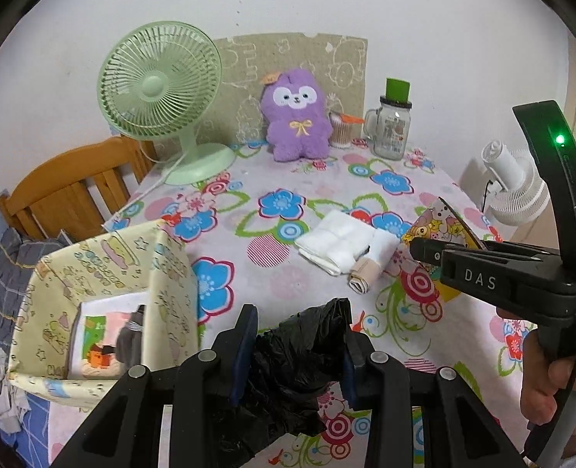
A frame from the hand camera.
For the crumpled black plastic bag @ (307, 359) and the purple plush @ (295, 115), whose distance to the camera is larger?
The purple plush is further away.
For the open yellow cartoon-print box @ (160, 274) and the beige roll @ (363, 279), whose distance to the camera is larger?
The beige roll is further away.
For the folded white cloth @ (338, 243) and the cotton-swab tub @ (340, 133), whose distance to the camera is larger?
The cotton-swab tub is further away.
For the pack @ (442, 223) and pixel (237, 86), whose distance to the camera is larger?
Pixel (237, 86) is further away.
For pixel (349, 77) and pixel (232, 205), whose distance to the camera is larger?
Pixel (349, 77) is further away.
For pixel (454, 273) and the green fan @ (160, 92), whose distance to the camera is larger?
The green fan @ (160, 92) is further away.
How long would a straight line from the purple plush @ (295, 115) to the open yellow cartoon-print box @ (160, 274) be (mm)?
396 mm or so.
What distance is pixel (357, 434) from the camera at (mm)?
Roughly 137 mm from the viewpoint.
